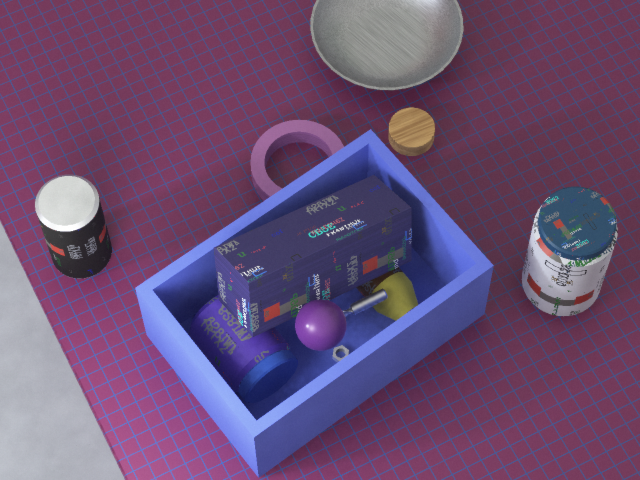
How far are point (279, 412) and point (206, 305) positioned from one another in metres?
0.163

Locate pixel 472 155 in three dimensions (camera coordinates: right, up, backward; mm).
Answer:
(170, 94, -1937)

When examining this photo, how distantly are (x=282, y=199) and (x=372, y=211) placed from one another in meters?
0.095

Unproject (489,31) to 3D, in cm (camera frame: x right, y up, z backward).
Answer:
(19.7, 24.2, -201.1)

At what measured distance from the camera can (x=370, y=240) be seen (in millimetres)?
1754

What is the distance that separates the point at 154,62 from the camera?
199.5 cm

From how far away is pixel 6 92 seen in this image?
1.979 m

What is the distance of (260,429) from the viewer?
1.667 meters

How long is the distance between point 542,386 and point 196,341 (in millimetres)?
364

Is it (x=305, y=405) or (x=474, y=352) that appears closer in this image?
(x=305, y=405)

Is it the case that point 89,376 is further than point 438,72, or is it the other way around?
point 438,72

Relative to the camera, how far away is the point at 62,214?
177.0 cm

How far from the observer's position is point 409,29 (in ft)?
6.587

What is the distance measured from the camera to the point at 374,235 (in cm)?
175.3

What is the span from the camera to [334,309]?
67.94 inches

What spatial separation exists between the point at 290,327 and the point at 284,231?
144mm

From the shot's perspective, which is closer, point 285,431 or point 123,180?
point 285,431
